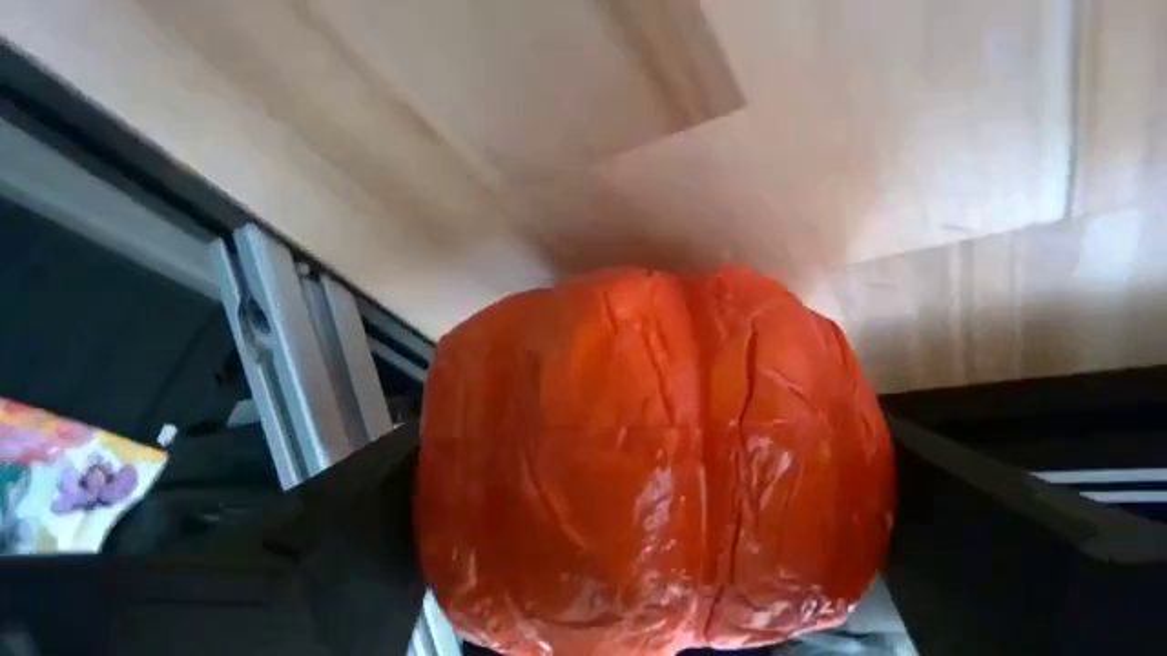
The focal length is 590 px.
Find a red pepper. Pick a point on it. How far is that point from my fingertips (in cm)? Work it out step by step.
Where the fingertips would meet: pixel (652, 427), depth: about 10.9 cm
Red pepper: pixel (655, 474), depth: about 6.8 cm
Ahead = object depth - fingertip depth = 6.8 - 10.9 = -4.1 cm
Right of the fingertips: about -0.4 cm
Down from the fingertips: about -0.1 cm
Straight-line distance = sqrt(ahead^2 + right^2 + down^2) = sqrt((-4.1)^2 + (-0.4)^2 + (-0.1)^2) = 4.1 cm
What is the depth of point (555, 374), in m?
0.073
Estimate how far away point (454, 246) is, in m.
0.121
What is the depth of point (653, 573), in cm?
6.9
